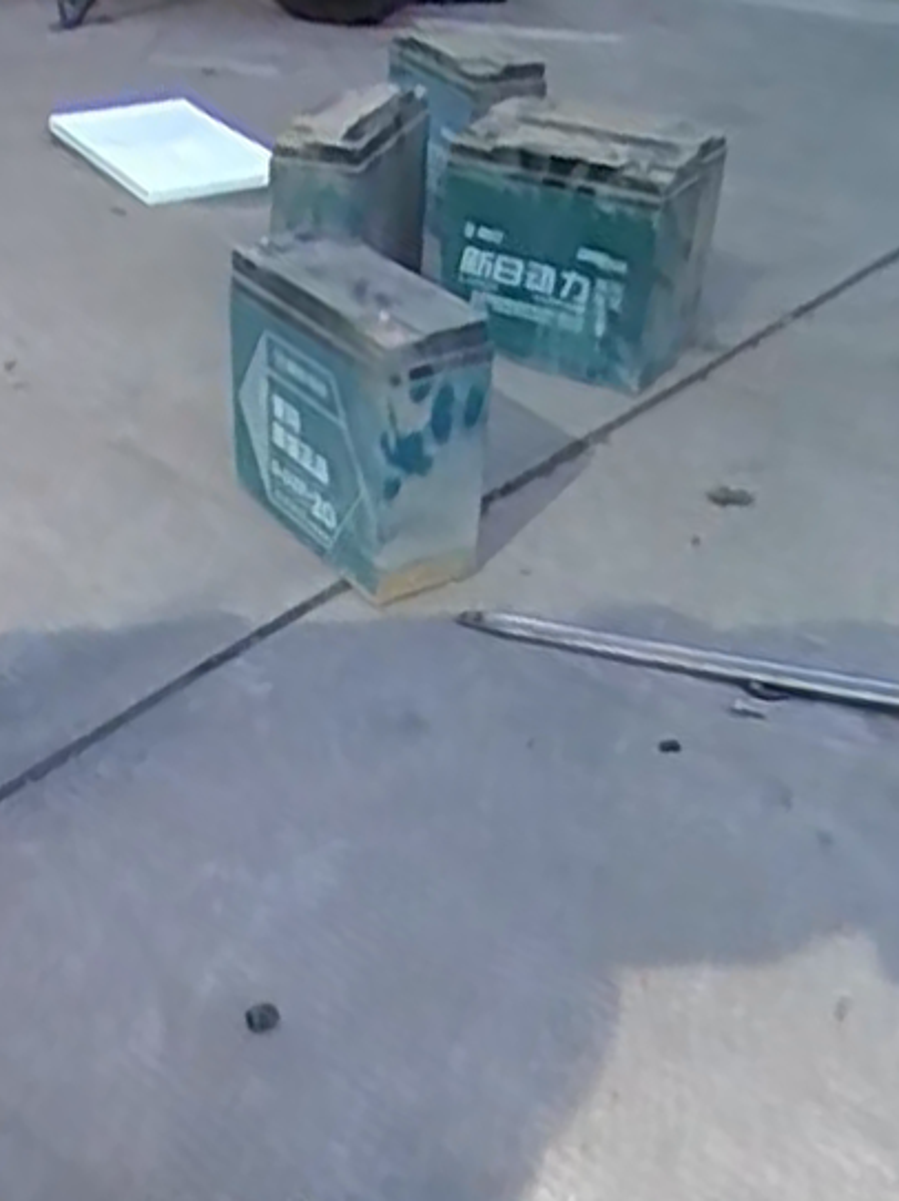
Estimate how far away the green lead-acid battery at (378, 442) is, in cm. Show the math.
Endpoints: (366, 245), (366, 598)
Real span ≈ 21.3 cm
Span in pixels = 598 − 245 = 353 px
Focal length ≈ 1440 px
Depth = focal length × real span ÷ span in pixels = 1440 × 21.3 ÷ 353 = 86.9 cm
